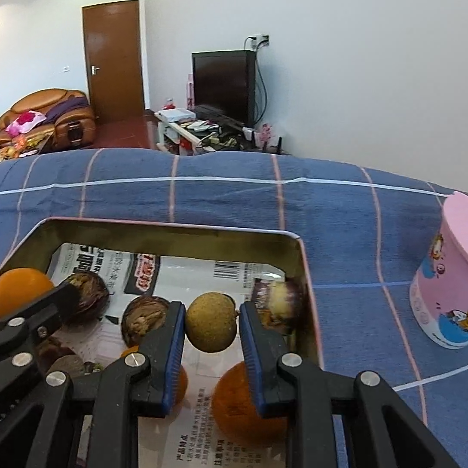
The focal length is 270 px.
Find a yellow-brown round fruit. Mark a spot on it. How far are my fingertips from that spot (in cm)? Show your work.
Where the fingertips would meet: at (211, 314), depth ≈ 12.9 cm
Yellow-brown round fruit: at (210, 316), depth ≈ 10.7 cm
Forward = object depth − fingertip depth = 10.7 − 12.9 = -2.2 cm
Right of the fingertips ≈ -0.1 cm
Down from the fingertips ≈ -0.5 cm
Distance = √(forward² + right² + down²) = √((-2.2)² + (-0.1)² + (-0.5)²) = 2.3 cm
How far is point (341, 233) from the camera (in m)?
0.20
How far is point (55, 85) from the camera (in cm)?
295.9
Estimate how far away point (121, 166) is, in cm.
23.4
